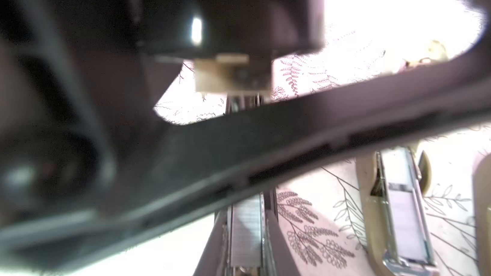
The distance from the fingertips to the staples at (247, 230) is 1.8 cm.
